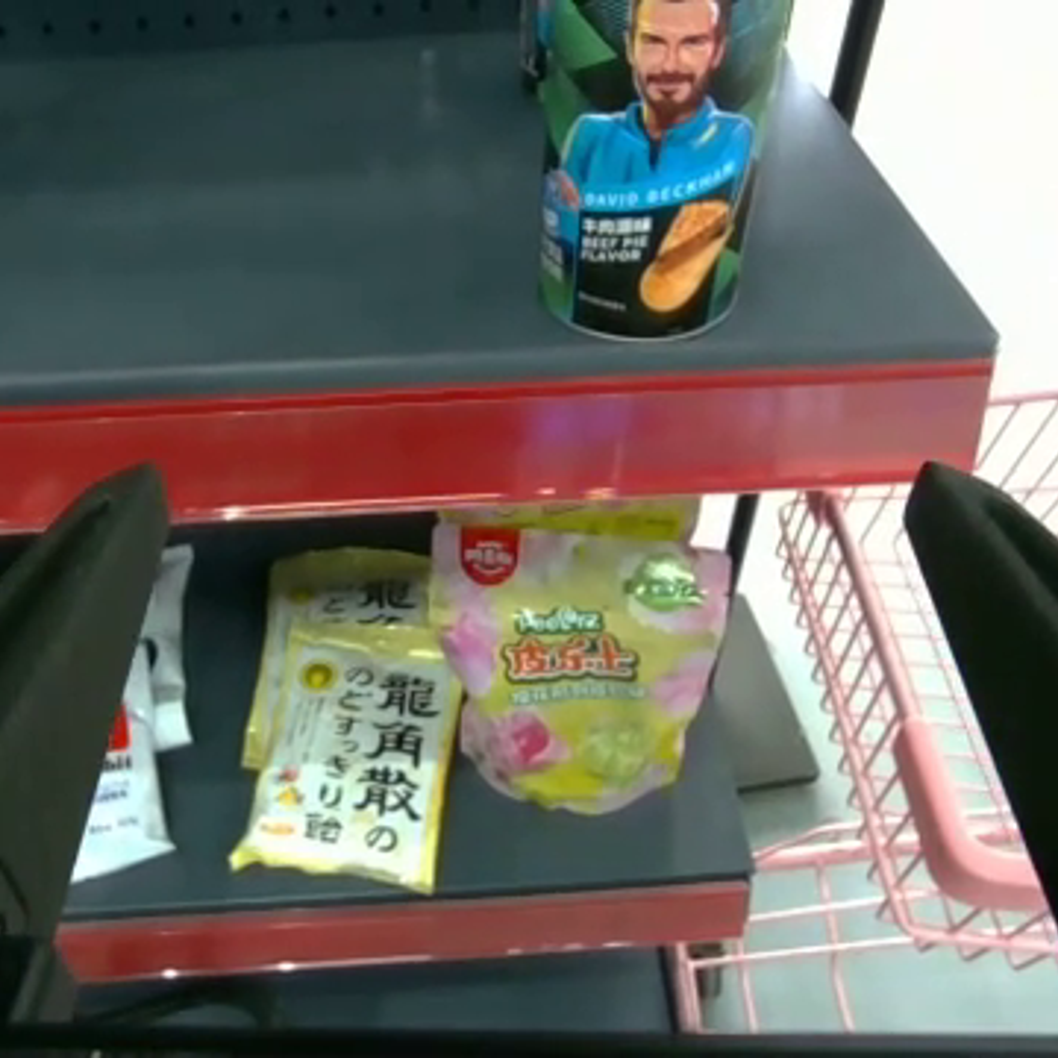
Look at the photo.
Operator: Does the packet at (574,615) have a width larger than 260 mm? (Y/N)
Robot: N.
